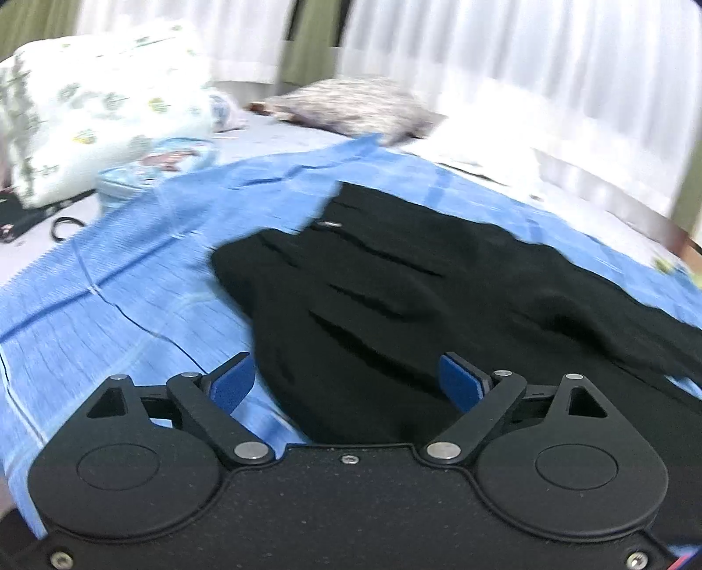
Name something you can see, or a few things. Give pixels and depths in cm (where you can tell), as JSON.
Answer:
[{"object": "black cable", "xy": [65, 226]}, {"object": "metal button", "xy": [329, 225], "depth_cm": 36.8}, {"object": "blue cloth", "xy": [110, 316], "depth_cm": 20.0}, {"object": "white patterned pillow", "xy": [101, 109], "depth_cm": 35.8}, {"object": "grey patterned cushion", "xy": [355, 105], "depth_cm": 101.8}]

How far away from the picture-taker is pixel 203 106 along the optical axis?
0.577 meters

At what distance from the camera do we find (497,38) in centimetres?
116.5

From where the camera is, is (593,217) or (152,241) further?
(593,217)

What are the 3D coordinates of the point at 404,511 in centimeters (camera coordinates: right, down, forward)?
(0.9, 3.9, 4.4)

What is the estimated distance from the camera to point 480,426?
67 mm

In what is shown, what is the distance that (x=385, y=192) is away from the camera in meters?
0.558

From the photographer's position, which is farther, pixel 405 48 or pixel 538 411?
pixel 405 48

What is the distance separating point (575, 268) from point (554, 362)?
0.312 meters

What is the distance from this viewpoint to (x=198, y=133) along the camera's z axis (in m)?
0.575

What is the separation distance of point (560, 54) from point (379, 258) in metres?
1.610

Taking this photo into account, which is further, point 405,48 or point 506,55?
point 405,48

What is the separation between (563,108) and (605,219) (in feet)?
1.861

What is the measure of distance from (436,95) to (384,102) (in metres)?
0.514

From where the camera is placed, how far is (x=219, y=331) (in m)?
0.215

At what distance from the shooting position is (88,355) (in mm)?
165

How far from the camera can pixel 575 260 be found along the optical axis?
19.93 inches

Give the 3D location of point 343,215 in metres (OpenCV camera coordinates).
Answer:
(-0.008, -0.076, 0.402)
